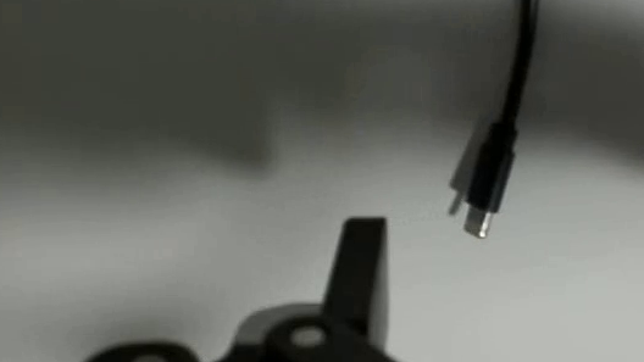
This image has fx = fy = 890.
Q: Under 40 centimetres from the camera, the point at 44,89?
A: yes
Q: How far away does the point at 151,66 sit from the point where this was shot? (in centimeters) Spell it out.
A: twenty centimetres
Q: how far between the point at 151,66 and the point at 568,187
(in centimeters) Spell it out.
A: ten centimetres
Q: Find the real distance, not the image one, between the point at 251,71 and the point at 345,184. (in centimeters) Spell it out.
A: three centimetres
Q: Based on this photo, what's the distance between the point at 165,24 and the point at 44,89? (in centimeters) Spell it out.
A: three centimetres
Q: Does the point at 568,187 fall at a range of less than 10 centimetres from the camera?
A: no
